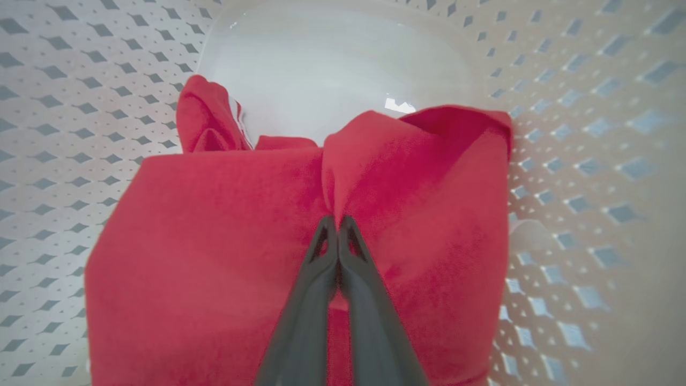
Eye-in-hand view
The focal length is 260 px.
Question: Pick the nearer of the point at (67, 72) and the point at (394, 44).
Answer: It looks like the point at (67, 72) is nearer.

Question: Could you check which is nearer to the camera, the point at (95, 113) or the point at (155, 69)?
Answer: The point at (95, 113) is nearer.

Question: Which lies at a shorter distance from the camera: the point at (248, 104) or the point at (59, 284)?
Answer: That's the point at (59, 284).

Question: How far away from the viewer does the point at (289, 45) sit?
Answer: 19.6 centimeters or so.

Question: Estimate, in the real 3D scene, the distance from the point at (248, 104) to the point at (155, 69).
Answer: Roughly 6.6 centimeters in a straight line.

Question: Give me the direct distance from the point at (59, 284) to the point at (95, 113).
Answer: 10.1 centimeters or so.

